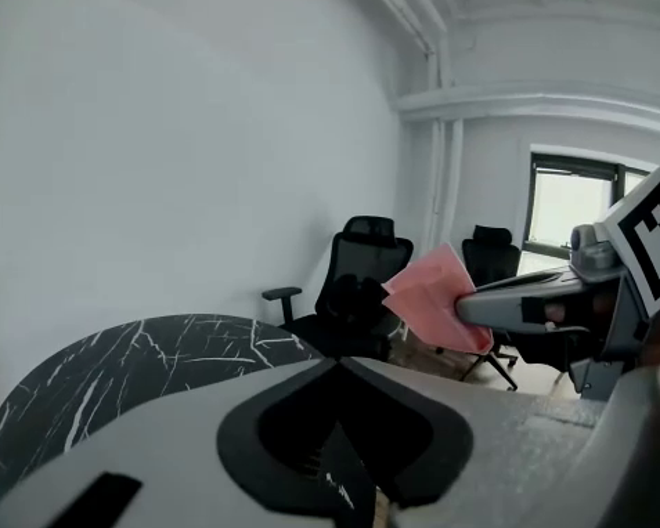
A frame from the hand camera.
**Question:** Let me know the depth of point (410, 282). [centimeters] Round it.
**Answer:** 19 centimeters

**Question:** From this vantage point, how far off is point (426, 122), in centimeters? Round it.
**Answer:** 162 centimeters

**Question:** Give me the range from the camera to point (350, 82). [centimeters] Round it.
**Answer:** 116 centimeters

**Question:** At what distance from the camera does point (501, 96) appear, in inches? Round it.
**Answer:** 38 inches

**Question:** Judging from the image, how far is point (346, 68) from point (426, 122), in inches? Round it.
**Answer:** 38 inches

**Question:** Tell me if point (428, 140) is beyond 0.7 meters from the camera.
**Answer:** Yes

